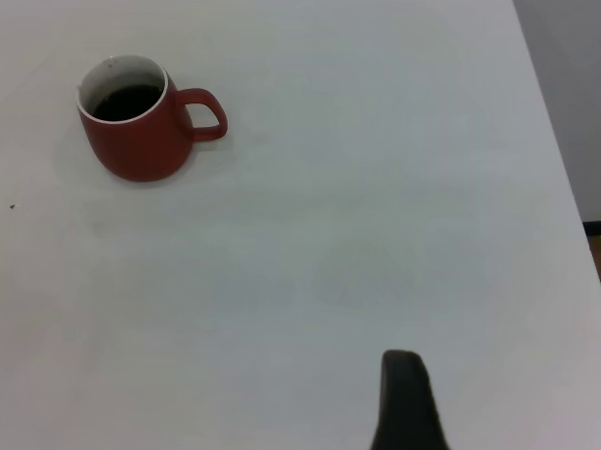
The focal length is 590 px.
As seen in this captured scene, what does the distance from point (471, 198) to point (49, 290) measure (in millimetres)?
383

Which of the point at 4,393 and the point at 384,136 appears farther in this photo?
the point at 384,136

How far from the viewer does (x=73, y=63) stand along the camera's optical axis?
0.633m

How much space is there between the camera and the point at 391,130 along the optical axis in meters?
0.592

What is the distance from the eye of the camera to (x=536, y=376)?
0.474 meters

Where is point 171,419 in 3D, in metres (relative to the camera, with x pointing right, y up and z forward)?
(-0.099, -0.149, 0.456)

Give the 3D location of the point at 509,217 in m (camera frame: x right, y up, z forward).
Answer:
(0.190, 0.007, 0.544)

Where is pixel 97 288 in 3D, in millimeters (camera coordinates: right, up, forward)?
(-173, -54, 508)

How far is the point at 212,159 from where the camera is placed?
1.883 feet

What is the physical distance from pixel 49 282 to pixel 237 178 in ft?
0.621

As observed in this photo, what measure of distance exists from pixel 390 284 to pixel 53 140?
1.160 ft

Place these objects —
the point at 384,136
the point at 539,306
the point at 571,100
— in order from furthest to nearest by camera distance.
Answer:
the point at 571,100 > the point at 384,136 > the point at 539,306

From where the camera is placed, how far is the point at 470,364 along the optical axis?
478 millimetres

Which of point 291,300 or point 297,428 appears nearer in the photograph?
point 297,428

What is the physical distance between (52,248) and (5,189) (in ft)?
0.271

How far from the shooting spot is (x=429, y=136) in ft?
1.930

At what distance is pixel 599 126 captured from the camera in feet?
3.448

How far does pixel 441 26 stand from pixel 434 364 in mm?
381

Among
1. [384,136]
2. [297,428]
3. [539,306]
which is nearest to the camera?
[297,428]

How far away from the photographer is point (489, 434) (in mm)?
452

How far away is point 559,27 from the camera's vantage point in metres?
0.828

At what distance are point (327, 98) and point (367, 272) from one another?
0.199 meters

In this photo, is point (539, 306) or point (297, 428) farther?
point (539, 306)
